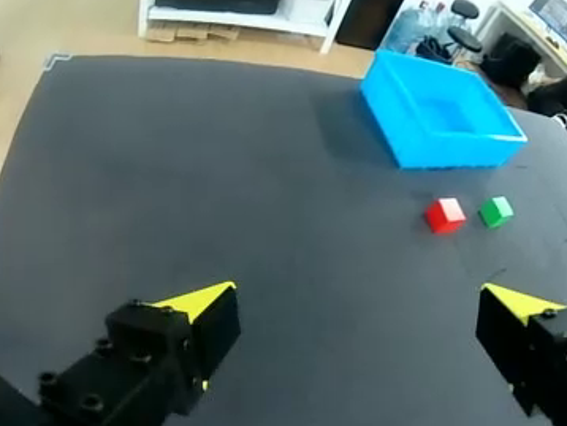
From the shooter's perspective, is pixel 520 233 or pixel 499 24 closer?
pixel 520 233

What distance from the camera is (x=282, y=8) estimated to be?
1666 mm

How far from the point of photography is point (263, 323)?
0.829 feet

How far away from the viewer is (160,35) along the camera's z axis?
5.045ft

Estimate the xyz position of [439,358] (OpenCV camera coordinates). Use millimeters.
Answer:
(135, 141, 265)

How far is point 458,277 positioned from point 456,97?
0.362 meters

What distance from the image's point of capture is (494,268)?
0.338 m

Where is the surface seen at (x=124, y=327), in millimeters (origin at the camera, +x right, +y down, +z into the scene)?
(-43, 31, 78)

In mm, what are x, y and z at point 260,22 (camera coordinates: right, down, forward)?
(-170, -1025, 1623)

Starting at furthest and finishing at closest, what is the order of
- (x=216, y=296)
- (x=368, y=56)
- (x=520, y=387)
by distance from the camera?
(x=368, y=56) > (x=216, y=296) > (x=520, y=387)

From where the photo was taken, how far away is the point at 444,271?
1.053 ft

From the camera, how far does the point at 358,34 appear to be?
6.292 feet

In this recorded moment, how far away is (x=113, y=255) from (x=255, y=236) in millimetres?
126

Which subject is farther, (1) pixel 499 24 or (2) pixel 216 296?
(1) pixel 499 24

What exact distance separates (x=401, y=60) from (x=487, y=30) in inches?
105.22

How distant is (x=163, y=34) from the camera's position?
1535 mm

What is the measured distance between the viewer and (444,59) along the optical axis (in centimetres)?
177.0

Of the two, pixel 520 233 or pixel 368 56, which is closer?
pixel 520 233

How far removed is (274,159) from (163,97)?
149 millimetres

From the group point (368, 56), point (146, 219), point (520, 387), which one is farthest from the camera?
point (368, 56)

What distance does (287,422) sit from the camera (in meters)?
0.212

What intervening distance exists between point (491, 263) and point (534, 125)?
50.8 centimetres

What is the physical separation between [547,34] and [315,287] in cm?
301.9
